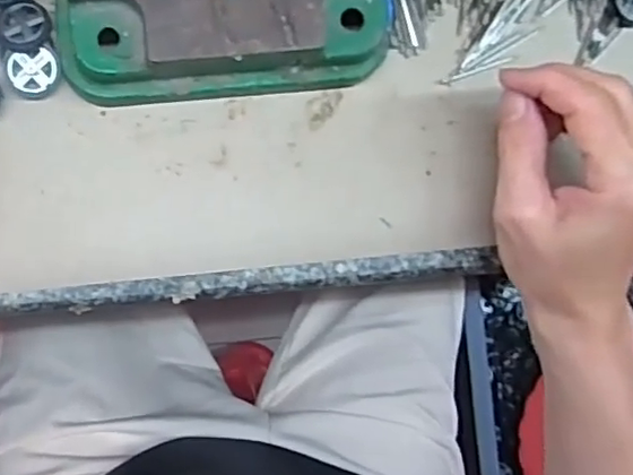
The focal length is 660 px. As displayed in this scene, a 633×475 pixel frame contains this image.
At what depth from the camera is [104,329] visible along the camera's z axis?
60.4 cm

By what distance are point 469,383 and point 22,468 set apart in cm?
48.0

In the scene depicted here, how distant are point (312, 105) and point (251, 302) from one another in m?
0.62

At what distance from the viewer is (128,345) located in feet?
1.97

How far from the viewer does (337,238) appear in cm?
34.9

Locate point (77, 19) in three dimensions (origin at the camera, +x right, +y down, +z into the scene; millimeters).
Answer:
(-113, -104, 295)

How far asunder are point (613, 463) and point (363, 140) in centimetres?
19.4

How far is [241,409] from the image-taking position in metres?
0.54

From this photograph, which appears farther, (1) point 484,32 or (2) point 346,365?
(2) point 346,365

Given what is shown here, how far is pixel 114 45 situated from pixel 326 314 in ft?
1.15

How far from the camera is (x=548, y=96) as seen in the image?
0.32 meters

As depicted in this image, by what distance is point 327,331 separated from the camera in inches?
22.79

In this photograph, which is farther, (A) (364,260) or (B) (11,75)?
(A) (364,260)

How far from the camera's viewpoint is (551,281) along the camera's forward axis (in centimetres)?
33.6

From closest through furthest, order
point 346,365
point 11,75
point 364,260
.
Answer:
point 11,75 < point 364,260 < point 346,365

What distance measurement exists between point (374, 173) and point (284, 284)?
75mm

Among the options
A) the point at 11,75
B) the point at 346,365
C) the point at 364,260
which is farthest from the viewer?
the point at 346,365

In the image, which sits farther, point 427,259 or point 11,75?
point 427,259

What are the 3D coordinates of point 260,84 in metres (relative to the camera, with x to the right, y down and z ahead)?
(-0.030, -0.077, 0.333)

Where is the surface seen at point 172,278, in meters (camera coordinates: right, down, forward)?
(-0.075, 0.021, 0.328)

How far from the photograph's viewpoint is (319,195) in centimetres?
34.8

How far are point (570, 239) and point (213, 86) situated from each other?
0.18m

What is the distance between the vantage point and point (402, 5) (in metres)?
0.36
